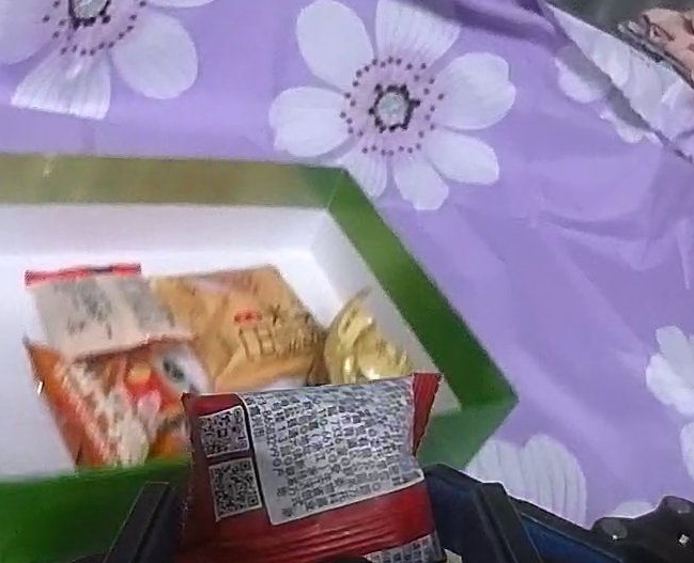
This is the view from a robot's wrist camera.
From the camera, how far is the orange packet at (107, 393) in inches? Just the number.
9.9
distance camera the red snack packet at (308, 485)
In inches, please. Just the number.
4.6
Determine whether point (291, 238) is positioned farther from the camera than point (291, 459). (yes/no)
Yes.
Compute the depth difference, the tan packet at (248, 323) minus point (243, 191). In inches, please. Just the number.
-2.7
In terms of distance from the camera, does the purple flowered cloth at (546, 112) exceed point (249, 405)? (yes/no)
Yes.
